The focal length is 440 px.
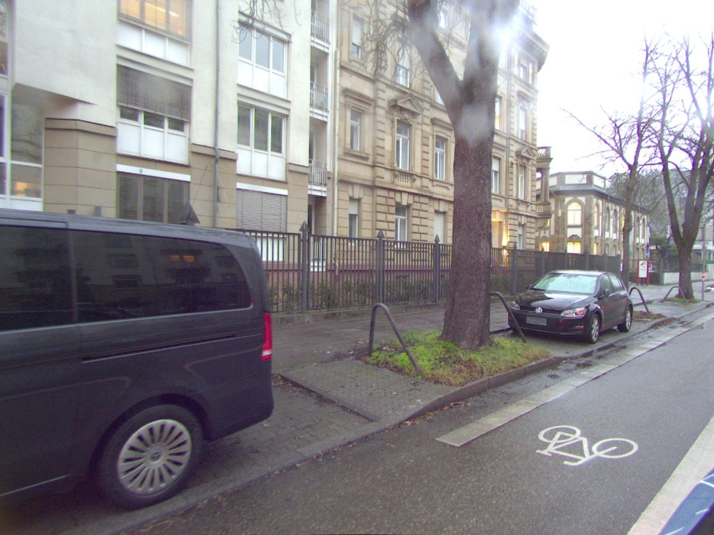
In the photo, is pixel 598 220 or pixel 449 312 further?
pixel 598 220

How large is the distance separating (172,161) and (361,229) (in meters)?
8.47

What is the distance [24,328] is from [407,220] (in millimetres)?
19975

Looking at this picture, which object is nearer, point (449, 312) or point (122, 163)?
point (449, 312)

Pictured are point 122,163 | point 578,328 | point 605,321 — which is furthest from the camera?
point 122,163

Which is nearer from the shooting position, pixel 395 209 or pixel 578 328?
pixel 578 328

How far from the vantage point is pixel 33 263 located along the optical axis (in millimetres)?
2498

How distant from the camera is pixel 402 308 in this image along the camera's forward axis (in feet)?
40.0

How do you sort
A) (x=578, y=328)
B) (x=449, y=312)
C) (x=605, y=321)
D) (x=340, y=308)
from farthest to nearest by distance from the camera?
(x=340, y=308)
(x=605, y=321)
(x=578, y=328)
(x=449, y=312)

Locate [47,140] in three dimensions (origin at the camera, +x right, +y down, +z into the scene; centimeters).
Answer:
(-829, -328, 1189)

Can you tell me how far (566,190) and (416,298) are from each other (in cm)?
3224

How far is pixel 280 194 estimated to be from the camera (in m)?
16.5

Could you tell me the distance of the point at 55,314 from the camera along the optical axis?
251 centimetres

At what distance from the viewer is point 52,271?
8.33 ft

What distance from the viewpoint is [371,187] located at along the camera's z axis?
65.1 ft

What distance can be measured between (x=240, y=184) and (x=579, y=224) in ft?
113

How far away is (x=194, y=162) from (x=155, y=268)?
486 inches

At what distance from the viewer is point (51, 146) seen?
11.9 meters

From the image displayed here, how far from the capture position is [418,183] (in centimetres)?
2203

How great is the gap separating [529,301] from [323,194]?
34.7 feet

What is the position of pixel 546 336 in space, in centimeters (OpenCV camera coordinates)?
(399, 141, 930)

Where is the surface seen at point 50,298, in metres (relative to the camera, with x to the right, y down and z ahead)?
(-1.72, 0.17, 2.50)

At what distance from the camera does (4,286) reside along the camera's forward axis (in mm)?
2365
